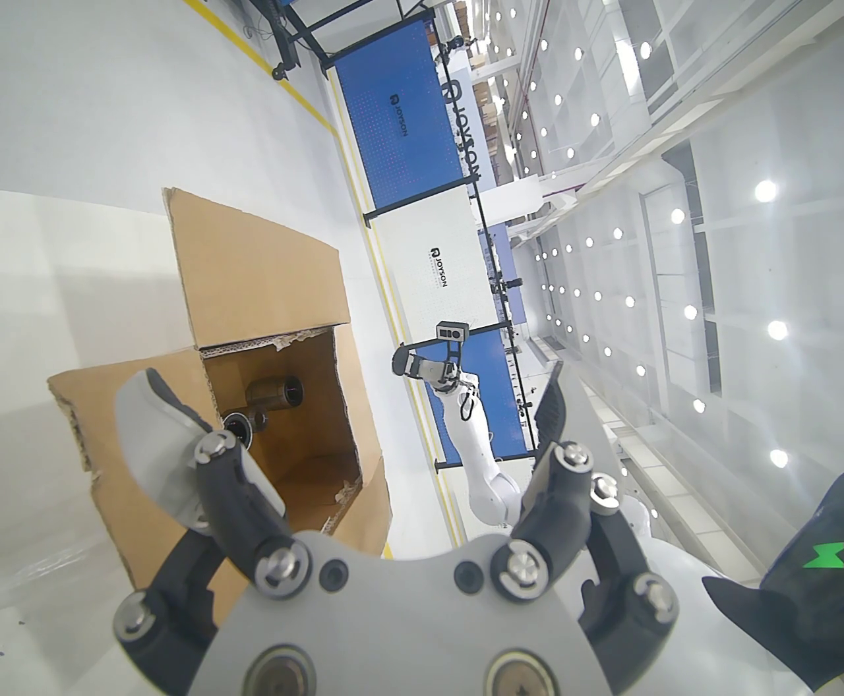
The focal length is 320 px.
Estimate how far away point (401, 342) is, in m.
3.325
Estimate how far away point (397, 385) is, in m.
3.084
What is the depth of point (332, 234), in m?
2.400
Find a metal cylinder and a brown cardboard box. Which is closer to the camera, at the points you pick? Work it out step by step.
Metal cylinder: at (271, 392), depth: about 45.9 cm
Brown cardboard box: at (262, 286), depth: about 30.6 cm
Comparison: 30.6 < 45.9
Answer: brown cardboard box
